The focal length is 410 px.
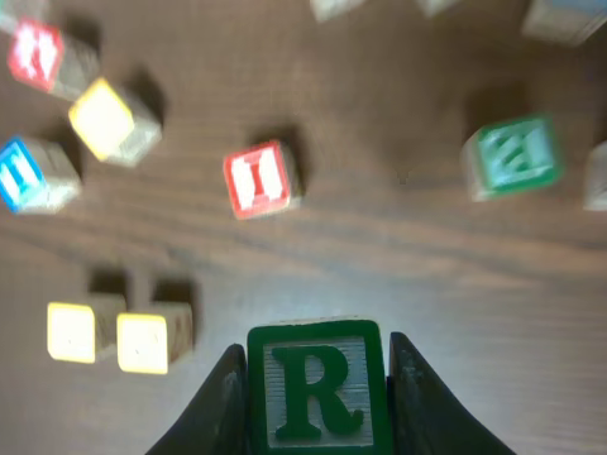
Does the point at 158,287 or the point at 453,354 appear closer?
the point at 453,354

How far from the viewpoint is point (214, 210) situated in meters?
0.242

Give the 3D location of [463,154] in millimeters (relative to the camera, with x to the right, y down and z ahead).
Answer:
(83, -38, 213)

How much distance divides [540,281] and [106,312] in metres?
0.238

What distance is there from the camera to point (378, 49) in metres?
0.220

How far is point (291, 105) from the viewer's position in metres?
0.231

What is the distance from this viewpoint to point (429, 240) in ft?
0.715

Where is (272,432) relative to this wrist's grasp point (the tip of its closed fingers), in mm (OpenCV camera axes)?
(-7, 9, -8)

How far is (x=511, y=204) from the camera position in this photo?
0.685 ft

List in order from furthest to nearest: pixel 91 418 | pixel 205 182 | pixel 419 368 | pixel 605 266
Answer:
pixel 91 418 > pixel 205 182 > pixel 605 266 > pixel 419 368

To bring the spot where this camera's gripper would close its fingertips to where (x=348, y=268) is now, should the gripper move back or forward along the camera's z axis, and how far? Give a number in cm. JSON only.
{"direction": "forward", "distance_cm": 13.2}

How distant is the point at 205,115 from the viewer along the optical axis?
24.2 centimetres

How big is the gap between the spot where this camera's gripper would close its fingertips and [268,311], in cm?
14.5

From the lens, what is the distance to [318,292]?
231mm

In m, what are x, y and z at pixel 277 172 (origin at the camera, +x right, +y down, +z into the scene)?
(-0.013, -0.027, 0.202)

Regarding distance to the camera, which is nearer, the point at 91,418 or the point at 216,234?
the point at 216,234

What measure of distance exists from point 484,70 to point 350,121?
2.87 inches

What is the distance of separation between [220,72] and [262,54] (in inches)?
1.05

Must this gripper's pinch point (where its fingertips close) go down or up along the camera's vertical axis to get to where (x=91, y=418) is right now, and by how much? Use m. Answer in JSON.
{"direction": "down", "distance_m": 0.090}

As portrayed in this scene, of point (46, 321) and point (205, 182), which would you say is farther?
point (46, 321)

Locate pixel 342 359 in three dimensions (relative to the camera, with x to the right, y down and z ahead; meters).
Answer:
(0.008, 0.029, 0.089)

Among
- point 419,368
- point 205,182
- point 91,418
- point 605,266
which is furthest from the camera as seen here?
point 91,418

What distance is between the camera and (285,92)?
231 mm

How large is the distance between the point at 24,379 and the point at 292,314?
19.4 cm

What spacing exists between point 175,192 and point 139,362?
0.321 feet

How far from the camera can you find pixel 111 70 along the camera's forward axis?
0.253m

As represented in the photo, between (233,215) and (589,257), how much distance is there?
0.189 metres
